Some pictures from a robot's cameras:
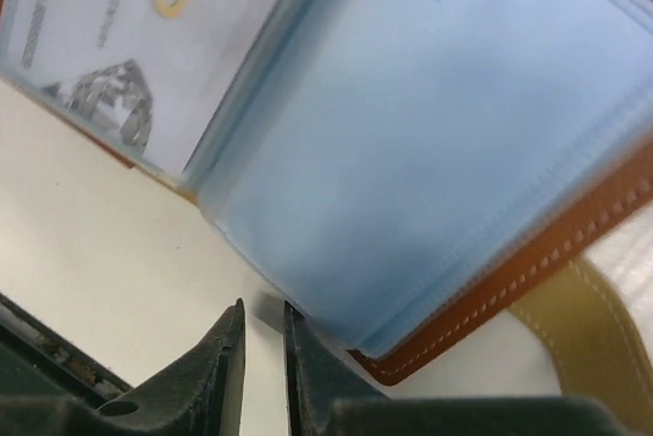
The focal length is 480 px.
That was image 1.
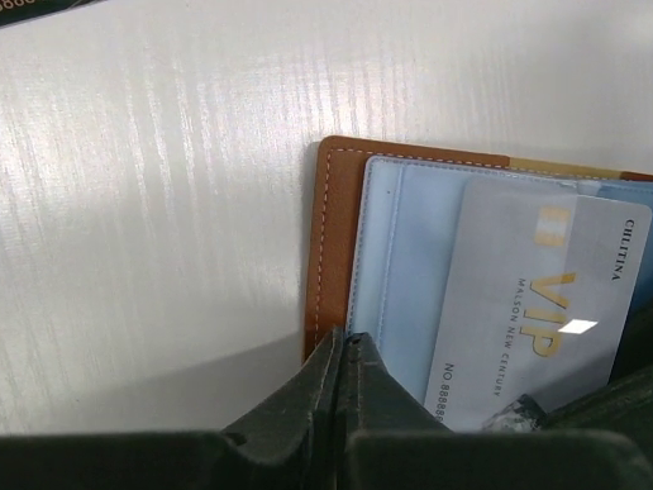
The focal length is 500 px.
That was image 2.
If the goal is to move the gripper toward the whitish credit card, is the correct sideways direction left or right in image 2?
right
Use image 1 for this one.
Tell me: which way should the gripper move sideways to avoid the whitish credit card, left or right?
right
